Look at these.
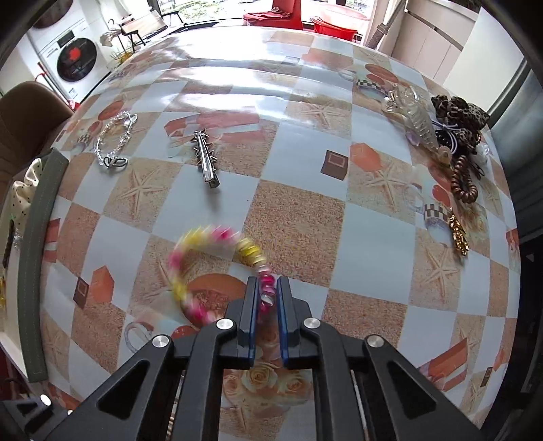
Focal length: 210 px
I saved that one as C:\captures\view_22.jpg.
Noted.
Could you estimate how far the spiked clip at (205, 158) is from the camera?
From the lens, the spiked clip at (205, 158) is about 0.150m away.
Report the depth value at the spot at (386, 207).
In this image, the depth of the spot at (386, 207) is roughly 0.146m.
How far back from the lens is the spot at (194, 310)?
The distance from the camera to the spot at (194, 310) comes out to 0.125m.
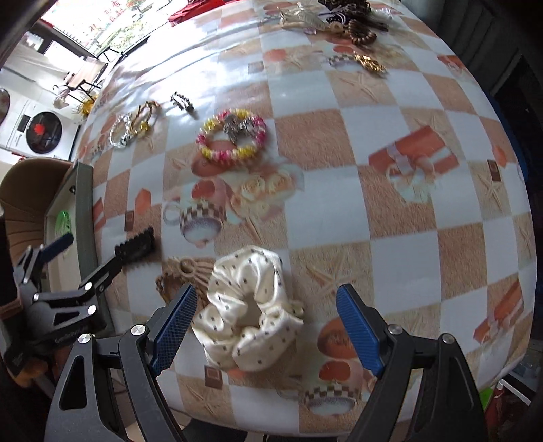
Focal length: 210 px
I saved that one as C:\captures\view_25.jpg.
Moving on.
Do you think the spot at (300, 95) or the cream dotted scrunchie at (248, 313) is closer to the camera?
Measured from the camera, the closer of the spot at (300, 95) and the cream dotted scrunchie at (248, 313) is the cream dotted scrunchie at (248, 313).
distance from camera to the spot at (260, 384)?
The photo places the spot at (260, 384) at a depth of 0.155m.
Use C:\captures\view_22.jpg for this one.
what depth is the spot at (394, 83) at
In camera coordinates, the spot at (394, 83) has a depth of 0.196m.
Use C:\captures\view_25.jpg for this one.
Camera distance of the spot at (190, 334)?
Along the camera's viewing axis, the spot at (190, 334) is 0.182m out.
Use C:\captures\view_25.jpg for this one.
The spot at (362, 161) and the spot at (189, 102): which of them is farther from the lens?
Ranking the spot at (362, 161) and the spot at (189, 102) by depth, the farther comes out as the spot at (189, 102).
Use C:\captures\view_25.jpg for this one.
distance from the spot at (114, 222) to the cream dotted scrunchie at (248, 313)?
The direct distance between the spot at (114, 222) and the cream dotted scrunchie at (248, 313) works out to 0.223m.
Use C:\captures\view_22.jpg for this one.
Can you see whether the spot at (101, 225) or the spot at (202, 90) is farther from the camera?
Out of the spot at (101, 225) and the spot at (202, 90), the one further from the camera is the spot at (202, 90).
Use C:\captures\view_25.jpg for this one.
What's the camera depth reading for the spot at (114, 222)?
Relative to the camera, the spot at (114, 222) sits at a depth of 0.232m.
